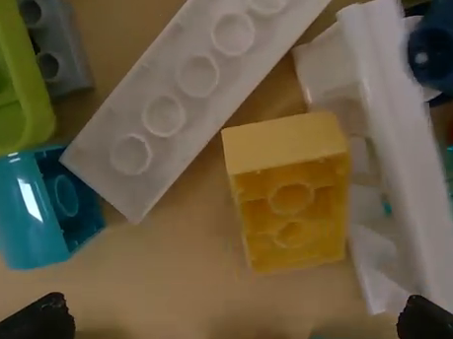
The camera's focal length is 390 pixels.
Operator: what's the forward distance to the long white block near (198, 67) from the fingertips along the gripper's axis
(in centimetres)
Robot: 5.0 cm
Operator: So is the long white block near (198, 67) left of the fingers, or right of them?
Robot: left
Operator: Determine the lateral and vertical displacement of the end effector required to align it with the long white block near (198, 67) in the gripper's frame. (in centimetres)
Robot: left 1.1 cm, up 5.1 cm
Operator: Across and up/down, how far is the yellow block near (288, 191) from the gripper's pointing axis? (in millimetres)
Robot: right 15 mm, up 22 mm
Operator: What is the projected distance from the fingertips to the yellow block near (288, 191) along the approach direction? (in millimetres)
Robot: 25 mm
